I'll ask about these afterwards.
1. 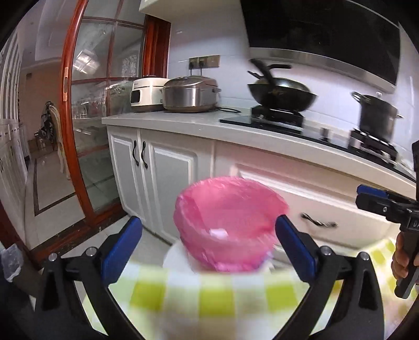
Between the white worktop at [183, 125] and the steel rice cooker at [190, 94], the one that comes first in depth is the white worktop.
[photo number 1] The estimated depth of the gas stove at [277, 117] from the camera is 21.6 inches.
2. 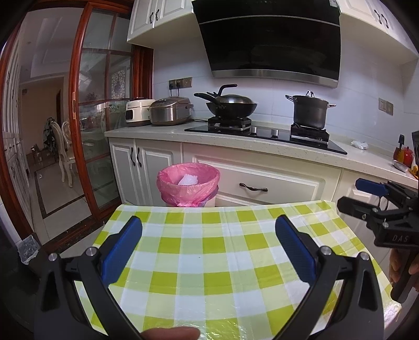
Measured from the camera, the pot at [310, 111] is 25.0 inches away.
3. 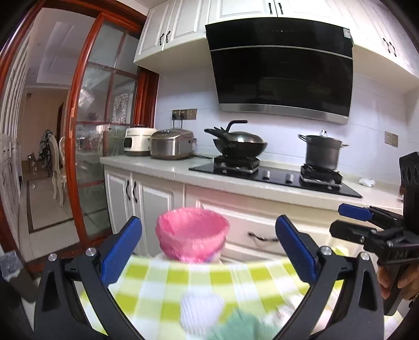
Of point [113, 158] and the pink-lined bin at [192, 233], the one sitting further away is point [113, 158].
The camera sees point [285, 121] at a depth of 39.0 inches.
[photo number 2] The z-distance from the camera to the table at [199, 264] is 12.8 inches.
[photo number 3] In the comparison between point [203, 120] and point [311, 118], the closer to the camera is point [311, 118].
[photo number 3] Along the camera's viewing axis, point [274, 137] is 41.1 inches out.
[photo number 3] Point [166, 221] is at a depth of 21.9 inches.
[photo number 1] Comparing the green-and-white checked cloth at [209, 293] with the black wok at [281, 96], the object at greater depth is the black wok.
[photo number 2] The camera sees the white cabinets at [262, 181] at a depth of 26.2 inches.
